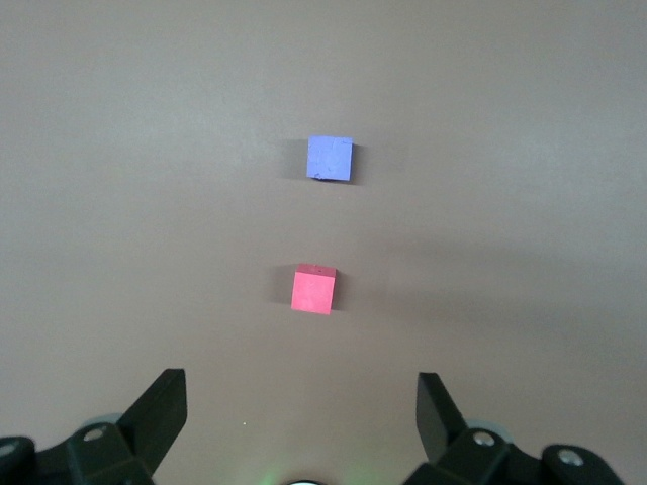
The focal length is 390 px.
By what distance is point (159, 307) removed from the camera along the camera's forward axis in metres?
0.66

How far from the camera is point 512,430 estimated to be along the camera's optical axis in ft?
2.21

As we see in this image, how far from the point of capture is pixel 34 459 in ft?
0.34

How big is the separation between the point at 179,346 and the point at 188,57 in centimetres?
47.1

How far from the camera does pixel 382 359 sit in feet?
2.17

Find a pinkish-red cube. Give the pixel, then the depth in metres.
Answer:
(313,291), 0.589 metres

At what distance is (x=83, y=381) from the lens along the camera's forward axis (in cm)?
69.1

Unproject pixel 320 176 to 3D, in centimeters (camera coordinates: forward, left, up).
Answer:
(55.8, 0.8, 10.0)

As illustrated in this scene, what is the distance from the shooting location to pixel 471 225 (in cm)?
62.1

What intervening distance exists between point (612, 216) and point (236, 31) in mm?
649

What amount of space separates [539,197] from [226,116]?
0.50m

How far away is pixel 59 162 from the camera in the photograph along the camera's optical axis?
62.9 cm

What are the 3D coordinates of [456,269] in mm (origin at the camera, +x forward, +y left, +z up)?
(633, -210, -36)

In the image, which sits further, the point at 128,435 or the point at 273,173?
the point at 273,173

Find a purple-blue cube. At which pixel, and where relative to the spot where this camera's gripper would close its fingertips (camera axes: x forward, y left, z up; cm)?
(331, 159), offset (39.0, -1.7, 18.6)

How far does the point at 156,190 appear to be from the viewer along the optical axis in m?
0.63

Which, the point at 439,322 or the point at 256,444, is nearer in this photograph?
the point at 439,322

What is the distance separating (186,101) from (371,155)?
30.0cm

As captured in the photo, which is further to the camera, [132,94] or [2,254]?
[2,254]
